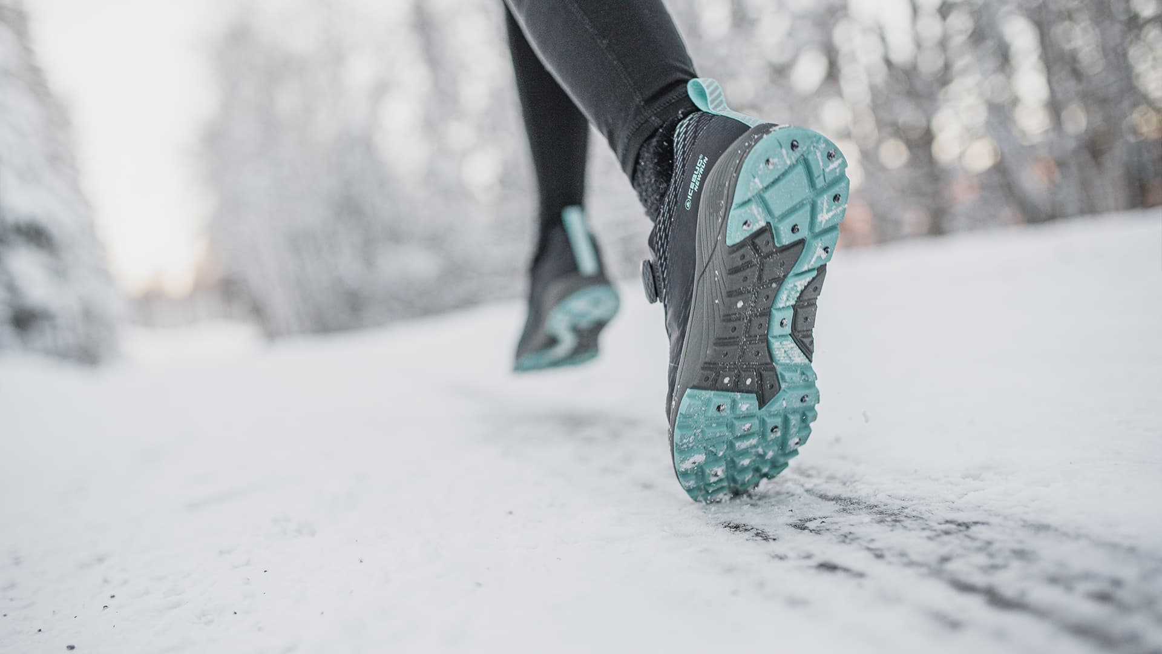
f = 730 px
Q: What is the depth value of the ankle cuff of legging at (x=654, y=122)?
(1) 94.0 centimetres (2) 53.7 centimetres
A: 2
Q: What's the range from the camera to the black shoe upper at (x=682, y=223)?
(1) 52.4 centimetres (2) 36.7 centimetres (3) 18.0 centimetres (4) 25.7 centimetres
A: 1
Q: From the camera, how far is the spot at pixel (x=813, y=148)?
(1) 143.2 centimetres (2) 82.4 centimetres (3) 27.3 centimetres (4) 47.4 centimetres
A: 4
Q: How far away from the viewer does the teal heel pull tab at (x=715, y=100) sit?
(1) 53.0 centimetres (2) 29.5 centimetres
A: 1
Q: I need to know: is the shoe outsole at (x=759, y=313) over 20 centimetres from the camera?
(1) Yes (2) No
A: 1
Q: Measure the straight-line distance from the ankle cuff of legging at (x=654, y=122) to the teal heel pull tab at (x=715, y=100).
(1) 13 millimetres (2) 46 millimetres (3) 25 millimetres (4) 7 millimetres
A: 2
